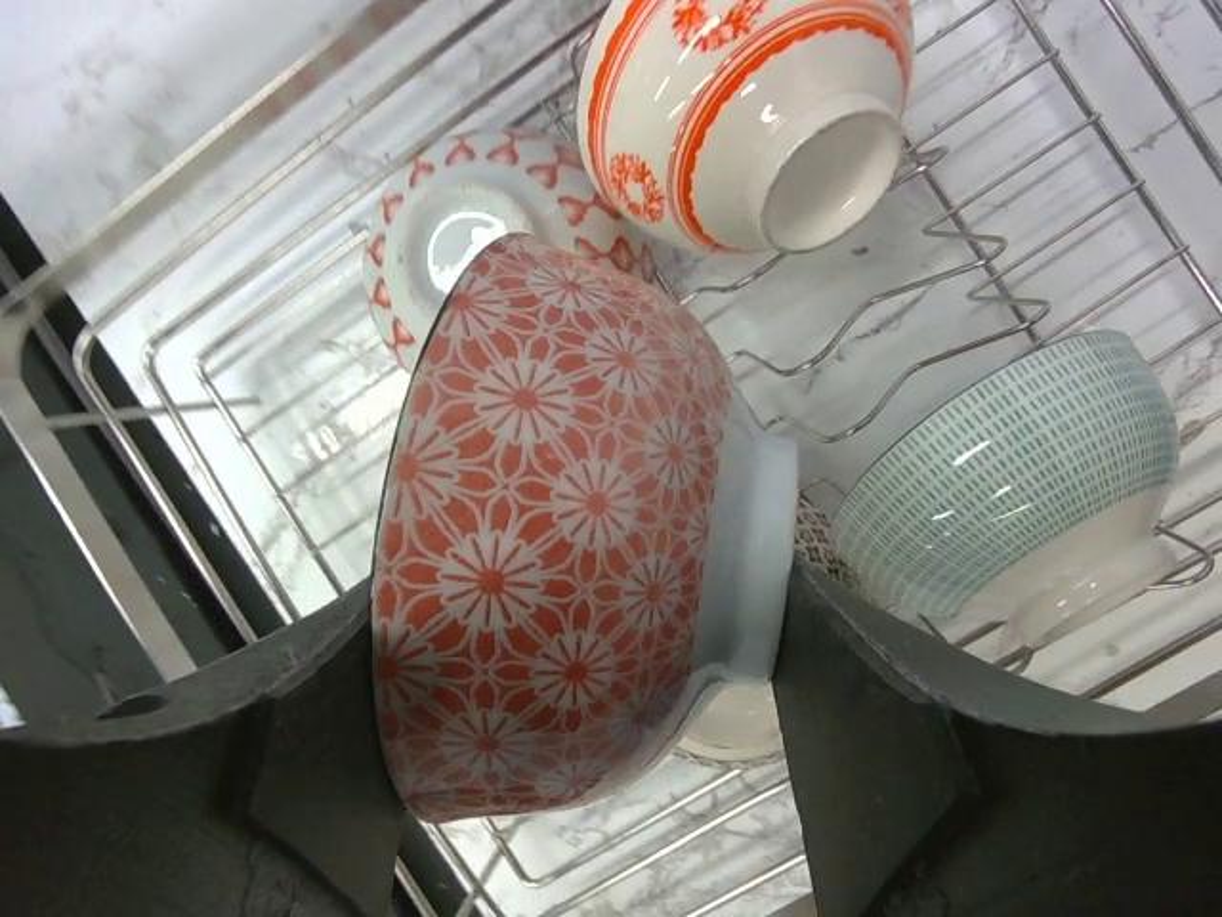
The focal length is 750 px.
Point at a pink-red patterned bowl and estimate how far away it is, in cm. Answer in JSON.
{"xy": [583, 558], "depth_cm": 10.2}
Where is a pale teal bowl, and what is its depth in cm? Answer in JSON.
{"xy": [1016, 505], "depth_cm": 19.9}
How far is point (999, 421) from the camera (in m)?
0.199
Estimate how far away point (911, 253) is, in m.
0.315
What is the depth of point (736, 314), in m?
0.325
